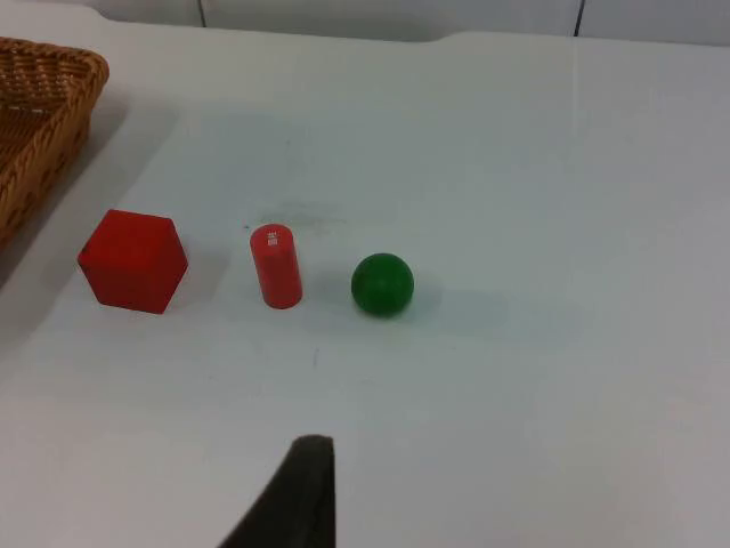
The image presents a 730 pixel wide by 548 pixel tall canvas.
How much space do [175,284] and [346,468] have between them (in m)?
0.19

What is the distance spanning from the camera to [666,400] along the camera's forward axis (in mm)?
437

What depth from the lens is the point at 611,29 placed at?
70.4 cm

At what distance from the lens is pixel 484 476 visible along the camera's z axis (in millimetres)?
406

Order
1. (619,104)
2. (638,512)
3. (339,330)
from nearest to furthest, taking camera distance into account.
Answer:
(638,512)
(339,330)
(619,104)

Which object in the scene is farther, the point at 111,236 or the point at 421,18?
the point at 421,18

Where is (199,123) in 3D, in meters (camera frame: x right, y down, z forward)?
(-0.148, -0.152, 0.625)

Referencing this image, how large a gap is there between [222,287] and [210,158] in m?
0.15

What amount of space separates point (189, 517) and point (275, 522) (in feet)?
1.10

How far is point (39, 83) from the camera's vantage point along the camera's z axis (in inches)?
23.79

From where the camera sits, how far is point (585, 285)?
19.62 inches

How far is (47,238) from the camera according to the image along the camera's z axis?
21.13 inches

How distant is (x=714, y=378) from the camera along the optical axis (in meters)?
0.45

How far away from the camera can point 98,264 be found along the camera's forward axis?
1.517ft

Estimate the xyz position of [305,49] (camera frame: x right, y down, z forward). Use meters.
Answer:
(-0.059, -0.245, 0.701)

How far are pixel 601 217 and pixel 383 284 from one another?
197mm

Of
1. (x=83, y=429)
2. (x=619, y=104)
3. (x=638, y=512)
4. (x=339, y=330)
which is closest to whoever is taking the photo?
(x=638, y=512)

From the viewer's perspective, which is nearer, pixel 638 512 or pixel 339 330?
pixel 638 512

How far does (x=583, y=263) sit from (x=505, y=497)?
0.644ft

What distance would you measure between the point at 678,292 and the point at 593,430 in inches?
5.32

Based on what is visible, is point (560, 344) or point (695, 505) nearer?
point (695, 505)

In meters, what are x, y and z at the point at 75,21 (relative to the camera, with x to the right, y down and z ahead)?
(-0.305, -0.289, 0.742)

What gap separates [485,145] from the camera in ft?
1.97
